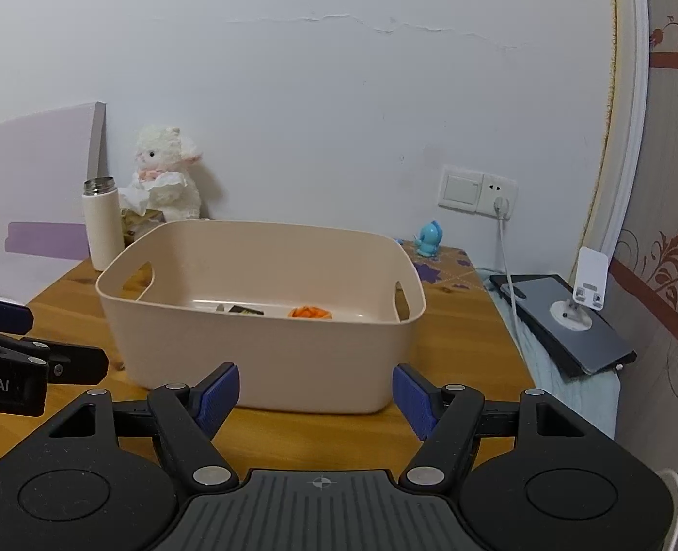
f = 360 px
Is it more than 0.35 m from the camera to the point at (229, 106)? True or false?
True.
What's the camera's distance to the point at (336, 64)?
0.621 m.
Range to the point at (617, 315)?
0.650 m.
